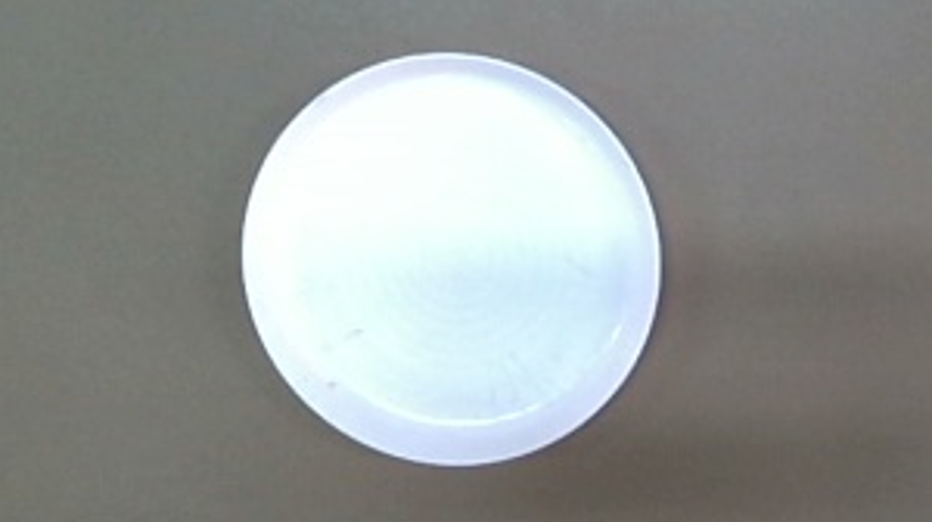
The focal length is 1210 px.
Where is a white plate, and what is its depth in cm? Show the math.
Location: (455, 265)
Endpoints: (304, 113), (598, 407)
Size in pixels = sqrt((598 - 304)^2 + (407 - 113)^2) = 416 px
Physical size: about 18.4 cm
Depth = focal length * physical size / size in pixels = 1210 * 18.4 / 416 = 53.5 cm
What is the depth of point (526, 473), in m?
0.570
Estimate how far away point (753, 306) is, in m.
0.554
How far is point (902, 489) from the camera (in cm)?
57.0
